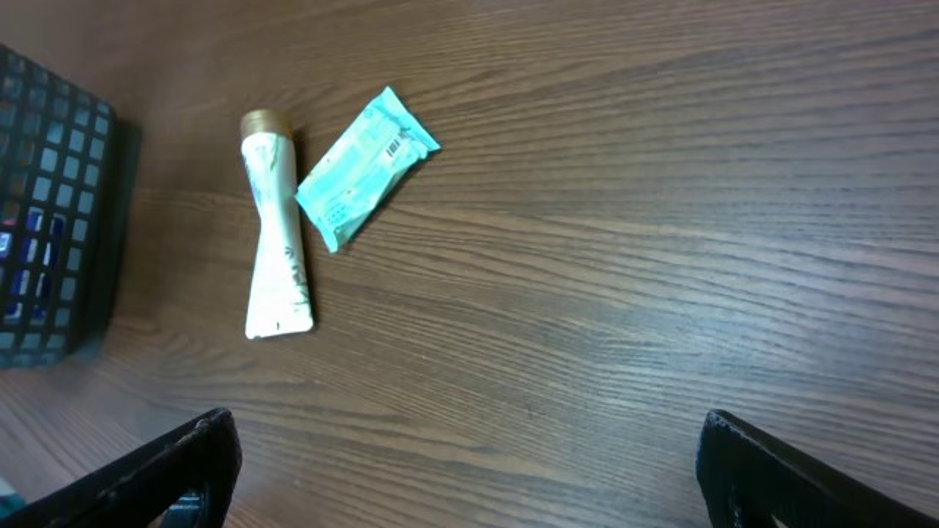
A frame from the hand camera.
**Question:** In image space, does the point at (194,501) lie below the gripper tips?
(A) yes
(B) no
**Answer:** A

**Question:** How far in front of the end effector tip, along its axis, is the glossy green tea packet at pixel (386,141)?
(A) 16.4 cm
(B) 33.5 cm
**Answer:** B

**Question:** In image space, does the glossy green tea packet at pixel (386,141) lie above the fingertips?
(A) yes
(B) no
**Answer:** A

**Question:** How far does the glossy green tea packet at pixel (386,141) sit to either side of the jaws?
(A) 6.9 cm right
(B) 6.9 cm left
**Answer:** B

